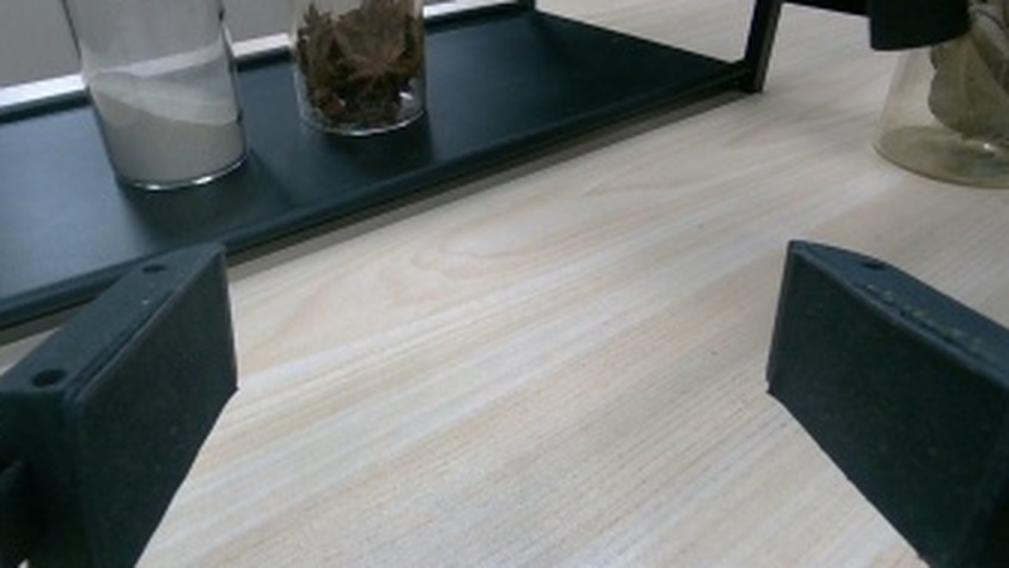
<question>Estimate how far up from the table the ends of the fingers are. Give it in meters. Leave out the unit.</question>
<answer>0.066</answer>
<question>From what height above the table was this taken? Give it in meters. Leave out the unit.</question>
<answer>0.132</answer>
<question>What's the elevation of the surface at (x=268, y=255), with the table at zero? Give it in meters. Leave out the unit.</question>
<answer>0.000</answer>
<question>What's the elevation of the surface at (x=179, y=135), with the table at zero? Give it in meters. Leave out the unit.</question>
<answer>0.032</answer>
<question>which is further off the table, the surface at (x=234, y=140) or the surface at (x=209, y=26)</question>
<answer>surface at (x=209, y=26)</answer>
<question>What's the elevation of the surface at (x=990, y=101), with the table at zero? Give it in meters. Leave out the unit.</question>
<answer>0.036</answer>
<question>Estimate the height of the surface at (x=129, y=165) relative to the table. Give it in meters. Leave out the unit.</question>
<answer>0.020</answer>
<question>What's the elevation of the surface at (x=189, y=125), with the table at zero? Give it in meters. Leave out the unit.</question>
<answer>0.035</answer>
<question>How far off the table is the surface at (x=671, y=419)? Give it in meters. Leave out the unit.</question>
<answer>0.000</answer>
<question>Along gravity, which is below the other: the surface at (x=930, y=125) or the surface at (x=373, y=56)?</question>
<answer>surface at (x=930, y=125)</answer>
